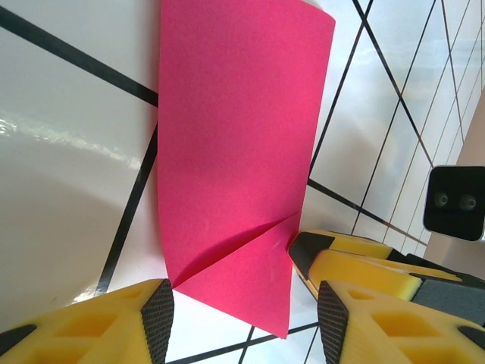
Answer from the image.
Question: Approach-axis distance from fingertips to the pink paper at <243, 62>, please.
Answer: 2.1 in forward.

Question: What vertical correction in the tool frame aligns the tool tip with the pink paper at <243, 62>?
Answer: 2.5 in up.

